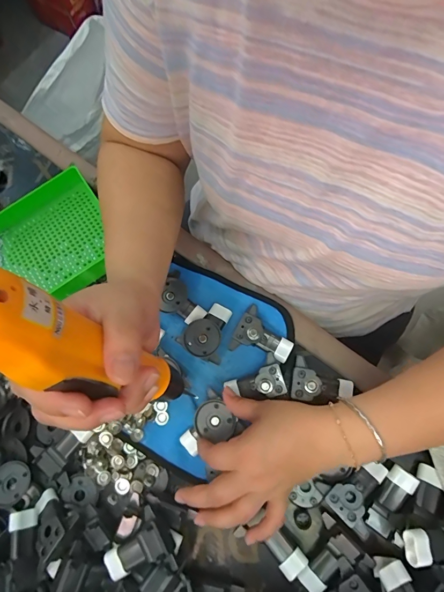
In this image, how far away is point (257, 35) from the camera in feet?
0.66

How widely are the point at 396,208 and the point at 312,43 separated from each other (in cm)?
11.2

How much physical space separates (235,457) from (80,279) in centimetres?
26.4

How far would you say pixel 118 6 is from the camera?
0.791ft

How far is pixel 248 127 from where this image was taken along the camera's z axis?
0.24 metres

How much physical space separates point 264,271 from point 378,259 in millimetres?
137

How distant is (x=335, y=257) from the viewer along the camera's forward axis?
280mm

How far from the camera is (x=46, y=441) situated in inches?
15.41

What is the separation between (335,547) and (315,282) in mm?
254

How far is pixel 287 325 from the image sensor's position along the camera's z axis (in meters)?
0.39

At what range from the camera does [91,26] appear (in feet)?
2.30

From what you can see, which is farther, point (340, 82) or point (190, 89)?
point (190, 89)

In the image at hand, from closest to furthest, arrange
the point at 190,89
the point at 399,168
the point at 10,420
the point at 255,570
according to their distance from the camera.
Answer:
1. the point at 399,168
2. the point at 190,89
3. the point at 255,570
4. the point at 10,420

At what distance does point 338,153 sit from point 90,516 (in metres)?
0.39

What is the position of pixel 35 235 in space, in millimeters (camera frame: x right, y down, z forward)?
(-250, -81, 462)

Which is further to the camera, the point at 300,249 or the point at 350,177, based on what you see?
the point at 300,249

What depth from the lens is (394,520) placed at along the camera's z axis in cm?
32.6

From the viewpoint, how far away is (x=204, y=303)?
0.41 meters

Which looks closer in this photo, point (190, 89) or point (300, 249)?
point (190, 89)

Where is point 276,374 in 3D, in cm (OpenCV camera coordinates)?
(5.8, 8.3, 36.6)

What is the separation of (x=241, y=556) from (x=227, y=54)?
43.7 centimetres

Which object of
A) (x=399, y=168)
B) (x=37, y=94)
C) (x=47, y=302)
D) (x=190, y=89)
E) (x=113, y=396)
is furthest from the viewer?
(x=37, y=94)

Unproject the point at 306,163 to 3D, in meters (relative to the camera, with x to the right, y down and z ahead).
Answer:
(0.059, -0.093, 0.242)
